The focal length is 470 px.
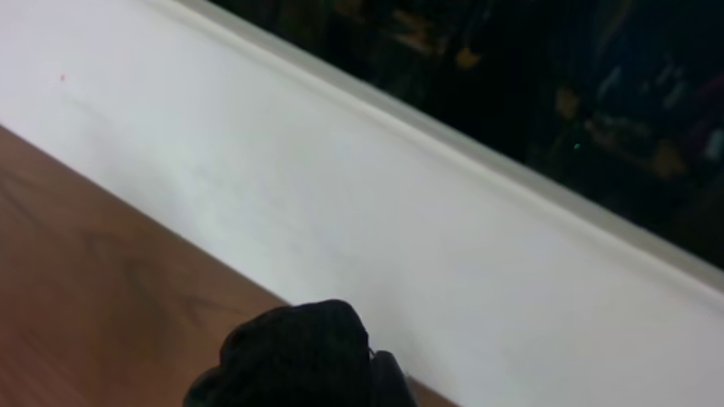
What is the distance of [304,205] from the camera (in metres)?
0.694

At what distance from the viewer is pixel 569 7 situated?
512mm

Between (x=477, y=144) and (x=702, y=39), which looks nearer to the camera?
(x=702, y=39)

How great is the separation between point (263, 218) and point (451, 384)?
393 millimetres

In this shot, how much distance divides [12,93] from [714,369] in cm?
115.0

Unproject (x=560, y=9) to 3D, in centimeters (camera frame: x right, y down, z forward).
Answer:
(21.5, -21.0, 51.6)

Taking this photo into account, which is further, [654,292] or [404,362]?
[404,362]

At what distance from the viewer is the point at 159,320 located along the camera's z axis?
2.209 feet

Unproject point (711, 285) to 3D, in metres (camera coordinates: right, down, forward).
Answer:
(0.402, 0.095, 0.539)

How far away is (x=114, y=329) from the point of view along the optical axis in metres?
0.636

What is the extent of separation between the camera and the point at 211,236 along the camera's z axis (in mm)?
791

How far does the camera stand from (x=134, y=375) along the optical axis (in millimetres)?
597

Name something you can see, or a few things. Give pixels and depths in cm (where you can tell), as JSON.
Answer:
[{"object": "black fabric", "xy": [297, 396]}, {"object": "white wall", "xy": [377, 234], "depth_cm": 66.9}]

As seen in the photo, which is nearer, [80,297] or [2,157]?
[80,297]

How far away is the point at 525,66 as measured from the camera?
0.553 metres

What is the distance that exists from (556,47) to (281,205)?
0.422 metres

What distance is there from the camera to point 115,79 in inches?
28.47

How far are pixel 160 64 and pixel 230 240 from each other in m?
0.289
